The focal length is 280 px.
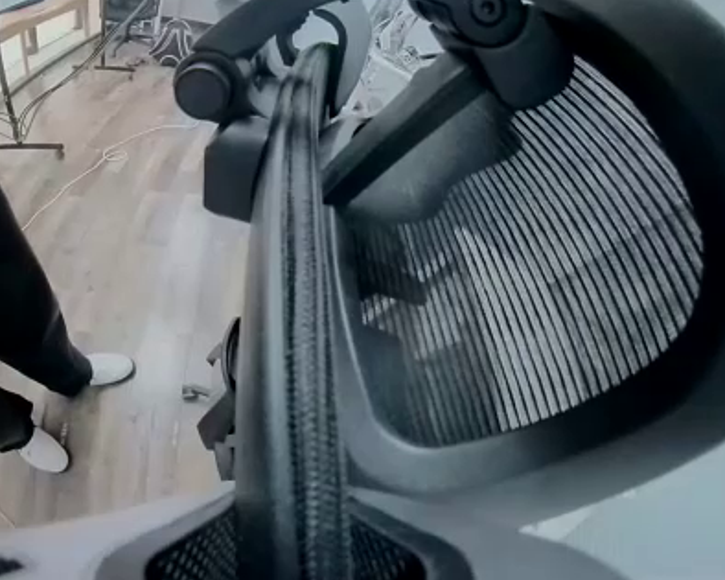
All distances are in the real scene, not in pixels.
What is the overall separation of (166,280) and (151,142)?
104.8cm

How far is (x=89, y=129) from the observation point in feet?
3.87

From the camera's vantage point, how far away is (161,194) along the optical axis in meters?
1.21

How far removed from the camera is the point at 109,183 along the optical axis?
1.09 m

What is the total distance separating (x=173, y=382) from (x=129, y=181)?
112.8 cm

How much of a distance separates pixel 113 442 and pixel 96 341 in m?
0.39

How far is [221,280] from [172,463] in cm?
78.6

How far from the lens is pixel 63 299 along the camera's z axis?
72.9 cm

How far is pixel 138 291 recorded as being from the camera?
3.027 feet

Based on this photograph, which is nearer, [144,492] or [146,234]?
[144,492]

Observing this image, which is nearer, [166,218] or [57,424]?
[57,424]

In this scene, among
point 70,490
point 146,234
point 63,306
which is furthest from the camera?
point 146,234

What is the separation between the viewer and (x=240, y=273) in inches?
47.72

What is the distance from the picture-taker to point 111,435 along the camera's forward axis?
0.61 meters

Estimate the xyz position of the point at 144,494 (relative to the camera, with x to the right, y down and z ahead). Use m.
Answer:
(-0.707, 0.658, 0.576)

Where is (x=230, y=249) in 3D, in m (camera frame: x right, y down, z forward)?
(-0.622, -0.214, 1.254)

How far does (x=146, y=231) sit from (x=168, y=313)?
0.46 metres

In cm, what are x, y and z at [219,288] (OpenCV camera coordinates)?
(-62.0, -2.5, 112.4)

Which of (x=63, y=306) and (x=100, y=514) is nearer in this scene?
(x=100, y=514)

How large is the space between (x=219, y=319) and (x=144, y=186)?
88.1cm

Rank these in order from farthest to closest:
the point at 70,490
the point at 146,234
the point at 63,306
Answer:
the point at 146,234
the point at 63,306
the point at 70,490

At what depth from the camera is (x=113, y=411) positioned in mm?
658

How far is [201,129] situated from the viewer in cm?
161.5
